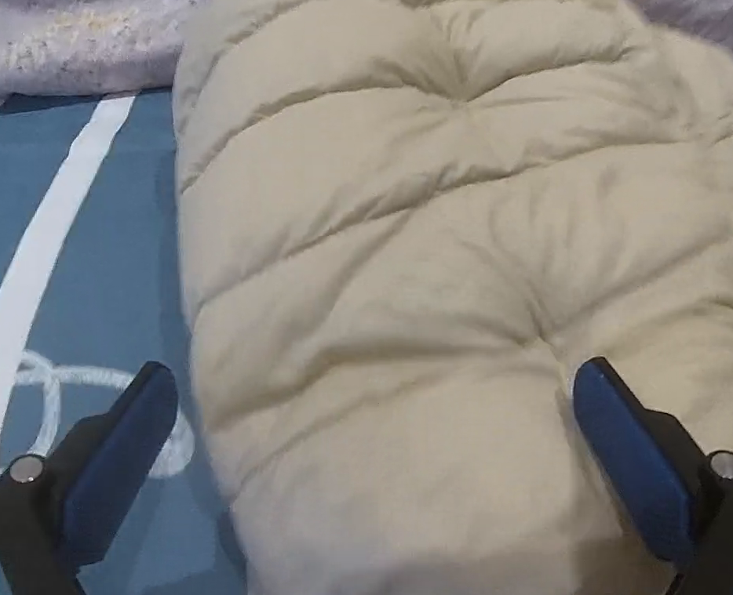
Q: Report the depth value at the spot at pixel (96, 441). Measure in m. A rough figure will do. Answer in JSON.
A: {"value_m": 0.08}
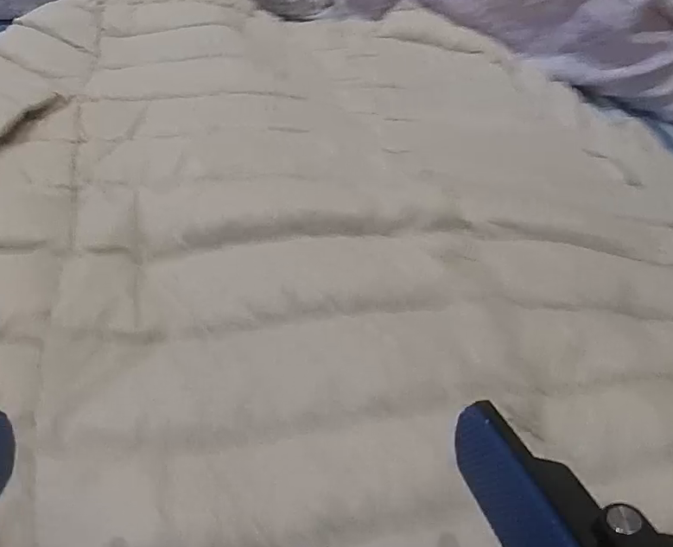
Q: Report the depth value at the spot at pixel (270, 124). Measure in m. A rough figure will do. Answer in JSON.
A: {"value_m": 0.31}
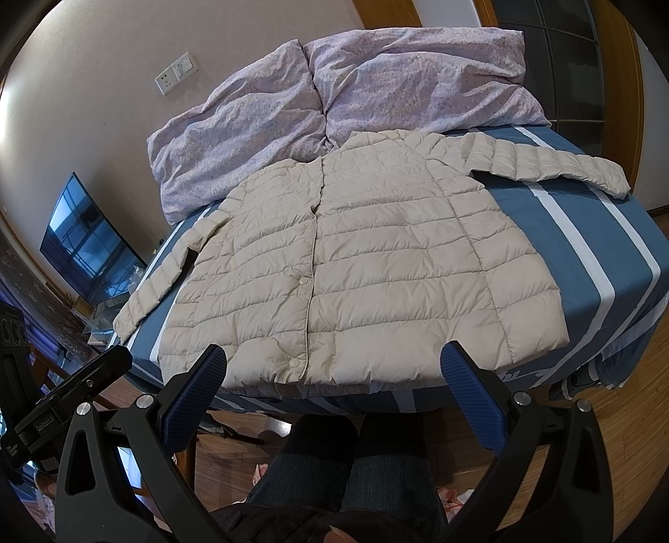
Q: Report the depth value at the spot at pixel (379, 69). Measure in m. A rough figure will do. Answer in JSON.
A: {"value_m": 0.45}
